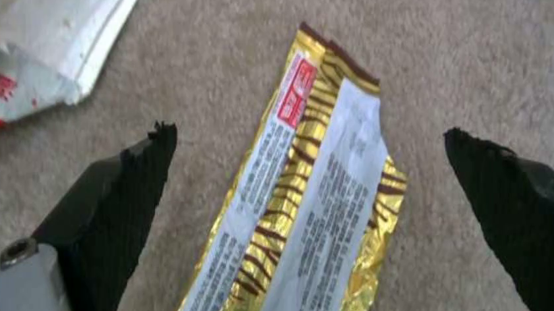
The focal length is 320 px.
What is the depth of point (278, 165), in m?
0.15
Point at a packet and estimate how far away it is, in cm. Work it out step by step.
Location: (289, 265)
Edge pixels: (232, 185), (384, 252)
Size in the image = √((384 - 232)² + (252 - 185)²) = 166 px
True size ≈ 7.3 cm
Depth = focal length × true size / size in the image = 320 × 7.3 / 166 = 14.1 cm
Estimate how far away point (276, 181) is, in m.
0.14
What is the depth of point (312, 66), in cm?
16.9
